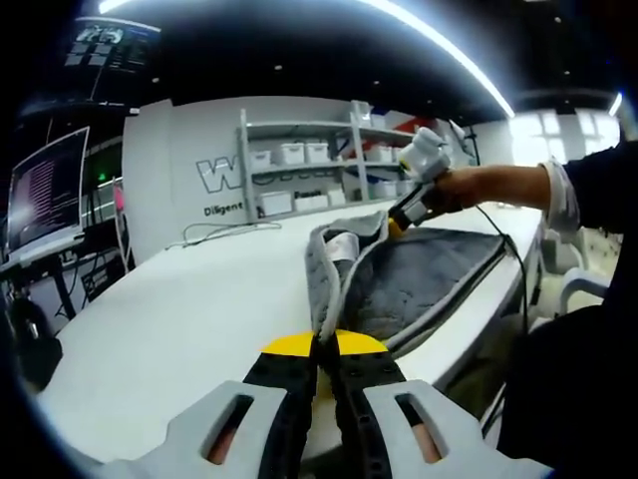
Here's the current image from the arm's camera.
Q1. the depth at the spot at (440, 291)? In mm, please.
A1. 163mm

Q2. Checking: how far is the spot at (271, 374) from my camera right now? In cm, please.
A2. 7.0cm

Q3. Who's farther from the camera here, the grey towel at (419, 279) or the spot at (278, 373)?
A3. The grey towel at (419, 279)

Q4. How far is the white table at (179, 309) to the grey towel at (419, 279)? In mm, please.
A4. 272mm

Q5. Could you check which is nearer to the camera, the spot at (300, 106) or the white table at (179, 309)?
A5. The white table at (179, 309)

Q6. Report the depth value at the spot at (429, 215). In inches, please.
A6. 12.7in

